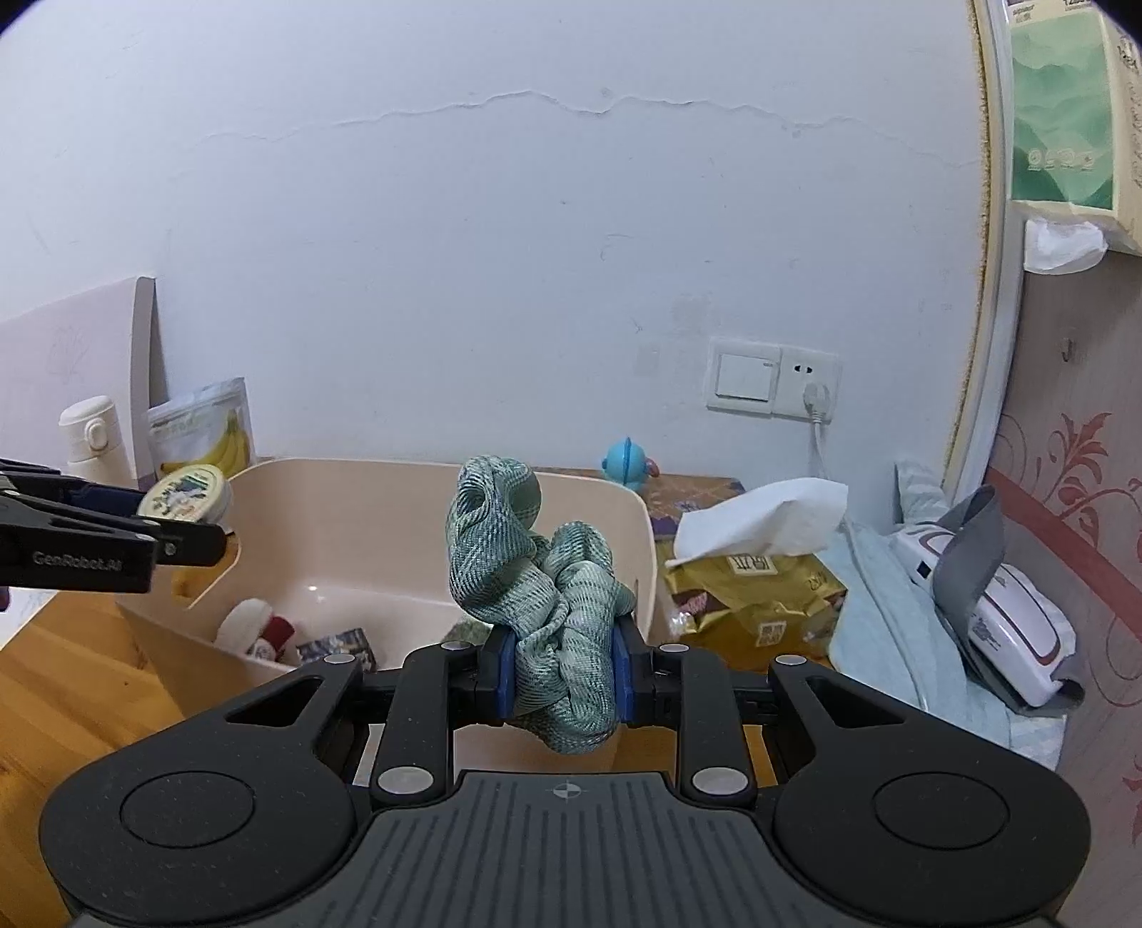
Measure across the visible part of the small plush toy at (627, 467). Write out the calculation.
True size: about 5.4 cm
Endpoints: (611, 448), (643, 485)
Size in the image = sqrt((643 - 611)^2 + (485 - 448)^2) = 49 px
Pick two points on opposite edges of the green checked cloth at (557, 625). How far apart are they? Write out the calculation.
True size: about 7.4 cm
Endpoints: (478, 458), (609, 734)
Size in the image = sqrt((609 - 478)^2 + (734 - 458)^2) = 306 px
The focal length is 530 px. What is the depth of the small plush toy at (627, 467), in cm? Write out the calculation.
Distance from the camera = focal length * true size / size in the image = 530 * 5.4 / 49 = 58.4 cm
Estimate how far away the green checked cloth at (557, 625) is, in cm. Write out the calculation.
Distance from the camera = focal length * true size / size in the image = 530 * 7.4 / 306 = 12.8 cm
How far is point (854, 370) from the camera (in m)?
0.604
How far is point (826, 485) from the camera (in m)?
0.339
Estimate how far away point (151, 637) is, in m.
0.200
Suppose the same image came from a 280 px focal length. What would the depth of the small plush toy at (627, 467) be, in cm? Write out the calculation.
Distance from the camera = focal length * true size / size in the image = 280 * 5.4 / 49 = 30.9 cm
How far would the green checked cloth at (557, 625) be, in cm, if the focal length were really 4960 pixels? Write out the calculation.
Distance from the camera = focal length * true size / size in the image = 4960 * 7.4 / 306 = 119.9 cm
